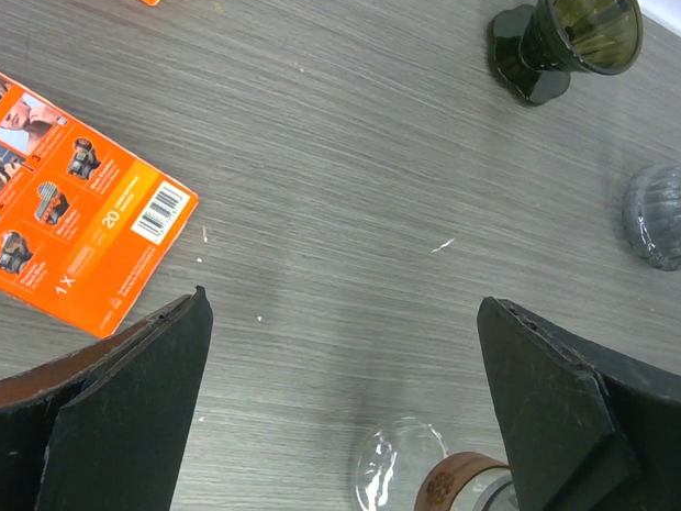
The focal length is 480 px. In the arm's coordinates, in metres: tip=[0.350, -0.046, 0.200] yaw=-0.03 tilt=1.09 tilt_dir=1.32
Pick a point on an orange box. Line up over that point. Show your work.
Orange box: pixel (29, 202)
Going straight down, the gripper lands at: (240, 319)
Error right in the image ≈ -0.122 m
Error up in the image ≈ 0.061 m
Image right, in the arm's axes = (cos(yaw), sin(yaw)) = (cos(-0.03), sin(-0.03)) = (1.000, -0.030)
Image up, in the arm's axes = (-sin(yaw), cos(yaw)) = (0.030, 1.000)
Move = error right * image right + error up * image up = -0.122 * (1.000, -0.030) + 0.061 * (0.030, 1.000) = (-0.120, 0.065) m
Goal = tip + move = (0.350, -0.046) + (-0.120, 0.065) = (0.230, 0.019) m
Distance to move = sqrt((-0.120)^2 + 0.065^2) = 0.136 m
Lined up before the move (within 0.02 m)? 0.136 >= 0.02, so no
